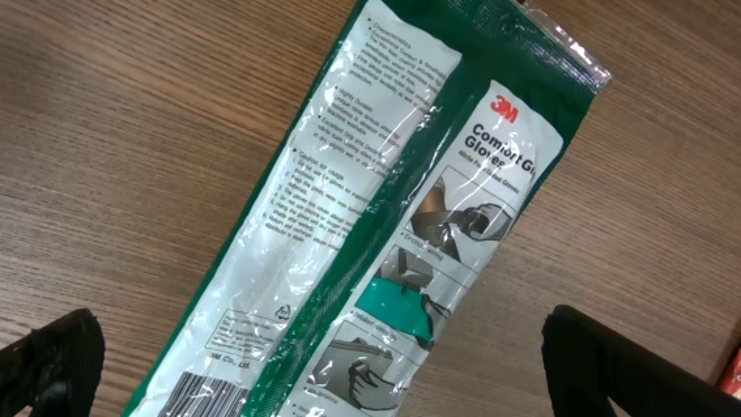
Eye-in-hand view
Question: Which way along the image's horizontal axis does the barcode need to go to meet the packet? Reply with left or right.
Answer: Right.

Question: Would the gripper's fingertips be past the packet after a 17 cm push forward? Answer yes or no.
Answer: Yes.

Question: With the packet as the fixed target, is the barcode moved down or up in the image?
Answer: Up.

